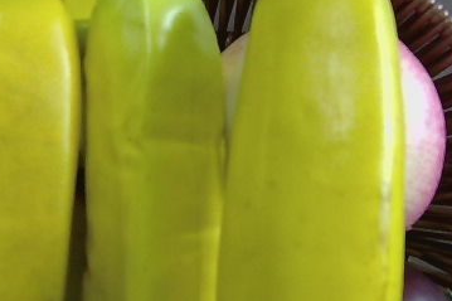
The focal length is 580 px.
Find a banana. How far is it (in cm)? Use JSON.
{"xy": [310, 249], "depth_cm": 9.2}
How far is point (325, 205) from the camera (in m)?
0.093
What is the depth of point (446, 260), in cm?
21.7
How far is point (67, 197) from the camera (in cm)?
12.2
